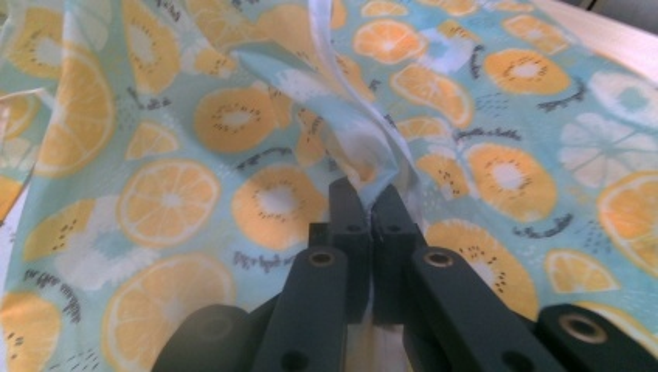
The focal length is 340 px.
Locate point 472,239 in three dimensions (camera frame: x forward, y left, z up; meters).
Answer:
(0.149, -0.064, -0.024)

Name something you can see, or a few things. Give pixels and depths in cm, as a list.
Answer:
- bag [171, 202]: 16.5 cm

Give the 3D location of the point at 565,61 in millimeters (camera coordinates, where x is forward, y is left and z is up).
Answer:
(201, -142, 75)

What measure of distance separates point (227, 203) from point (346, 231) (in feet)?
0.32

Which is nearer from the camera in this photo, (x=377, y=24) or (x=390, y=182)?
(x=390, y=182)

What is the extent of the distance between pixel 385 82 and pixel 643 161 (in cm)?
13.5

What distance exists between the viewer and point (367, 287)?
80 millimetres

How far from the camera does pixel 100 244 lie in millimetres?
147

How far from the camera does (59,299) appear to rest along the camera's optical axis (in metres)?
0.12

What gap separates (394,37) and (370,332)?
0.648 ft

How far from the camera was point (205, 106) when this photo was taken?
19.0cm

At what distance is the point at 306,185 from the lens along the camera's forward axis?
163mm

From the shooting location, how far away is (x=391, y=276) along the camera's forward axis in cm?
7.8

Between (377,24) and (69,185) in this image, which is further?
(377,24)

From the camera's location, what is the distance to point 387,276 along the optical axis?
0.08 metres

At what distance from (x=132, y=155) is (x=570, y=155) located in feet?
0.74

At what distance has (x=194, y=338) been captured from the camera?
0.179 ft

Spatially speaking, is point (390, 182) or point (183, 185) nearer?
point (390, 182)
